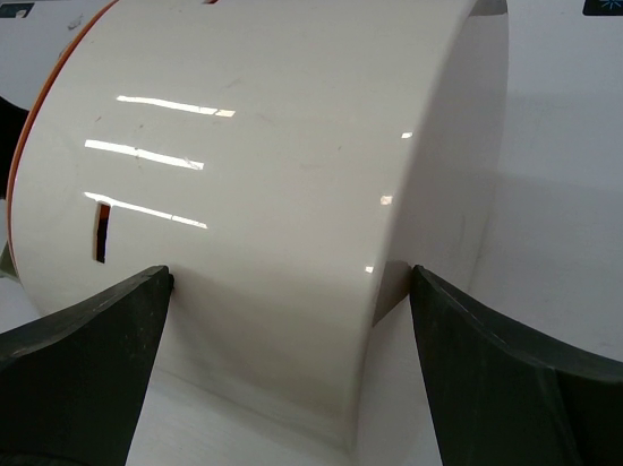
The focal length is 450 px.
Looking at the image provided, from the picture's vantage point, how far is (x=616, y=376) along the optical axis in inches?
2.47

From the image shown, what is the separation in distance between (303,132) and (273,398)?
8.6cm

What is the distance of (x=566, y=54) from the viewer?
1.239 feet

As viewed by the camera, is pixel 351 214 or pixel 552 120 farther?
pixel 552 120

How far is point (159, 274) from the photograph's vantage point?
140mm

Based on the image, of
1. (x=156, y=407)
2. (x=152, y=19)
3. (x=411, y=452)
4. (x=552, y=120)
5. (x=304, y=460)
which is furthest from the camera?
(x=156, y=407)

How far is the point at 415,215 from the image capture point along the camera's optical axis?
13.1cm

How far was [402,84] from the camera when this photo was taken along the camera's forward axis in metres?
0.124

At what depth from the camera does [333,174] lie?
122mm

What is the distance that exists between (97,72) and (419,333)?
148 mm

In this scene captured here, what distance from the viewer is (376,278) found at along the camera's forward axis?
0.116 meters

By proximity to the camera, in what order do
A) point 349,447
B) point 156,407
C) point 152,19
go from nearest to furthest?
point 349,447 → point 152,19 → point 156,407

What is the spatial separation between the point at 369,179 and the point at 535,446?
0.235ft

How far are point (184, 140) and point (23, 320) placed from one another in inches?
19.10

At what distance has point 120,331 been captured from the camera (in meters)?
0.111

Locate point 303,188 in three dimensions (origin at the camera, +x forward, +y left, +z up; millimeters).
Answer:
(124, 2, 13)

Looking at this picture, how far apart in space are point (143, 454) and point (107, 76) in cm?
35.0

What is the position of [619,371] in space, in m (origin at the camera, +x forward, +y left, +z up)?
(0.067, -0.047, -0.021)

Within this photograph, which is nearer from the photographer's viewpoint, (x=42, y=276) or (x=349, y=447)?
(x=349, y=447)

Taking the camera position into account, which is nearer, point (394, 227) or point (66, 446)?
point (66, 446)

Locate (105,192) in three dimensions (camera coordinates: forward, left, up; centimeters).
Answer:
(15.1, 7.1, 1.4)

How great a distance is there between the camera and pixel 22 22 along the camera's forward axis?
0.774 metres

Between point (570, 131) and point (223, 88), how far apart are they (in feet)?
1.049
